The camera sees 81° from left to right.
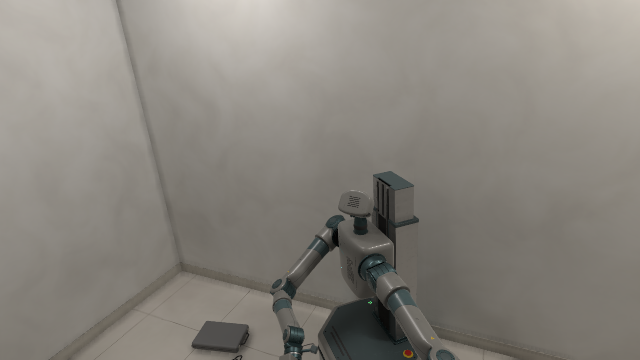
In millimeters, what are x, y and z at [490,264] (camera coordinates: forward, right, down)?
(1946, 878, 435)

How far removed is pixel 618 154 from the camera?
5.048ft

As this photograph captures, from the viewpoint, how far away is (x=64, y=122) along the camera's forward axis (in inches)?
84.88

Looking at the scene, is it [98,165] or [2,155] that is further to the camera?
[98,165]

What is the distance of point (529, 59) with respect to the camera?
5.085 feet

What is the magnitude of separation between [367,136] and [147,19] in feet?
5.067

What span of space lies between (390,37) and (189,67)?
125.7 centimetres

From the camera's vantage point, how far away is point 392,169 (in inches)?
78.14

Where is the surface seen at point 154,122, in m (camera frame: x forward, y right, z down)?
(2.612, -1.145, -0.398)

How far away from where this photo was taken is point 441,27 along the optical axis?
1644 millimetres

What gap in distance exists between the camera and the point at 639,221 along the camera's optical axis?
5.227ft

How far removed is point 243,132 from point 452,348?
176.4 cm

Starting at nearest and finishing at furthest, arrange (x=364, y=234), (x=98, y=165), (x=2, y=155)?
(x=364, y=234), (x=2, y=155), (x=98, y=165)

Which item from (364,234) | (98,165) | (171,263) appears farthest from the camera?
(171,263)

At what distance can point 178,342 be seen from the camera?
2360mm

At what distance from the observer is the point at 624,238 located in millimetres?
1640

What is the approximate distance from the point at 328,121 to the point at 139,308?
1.927 m

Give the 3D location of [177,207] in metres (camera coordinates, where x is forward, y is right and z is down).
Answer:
(2.838, -1.071, 0.207)

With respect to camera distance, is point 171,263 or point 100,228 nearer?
point 100,228

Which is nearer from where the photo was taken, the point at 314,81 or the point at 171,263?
the point at 314,81

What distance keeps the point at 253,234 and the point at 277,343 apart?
0.718 meters

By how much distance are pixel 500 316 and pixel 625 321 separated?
21.00 inches

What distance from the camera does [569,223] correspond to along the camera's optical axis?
1713mm
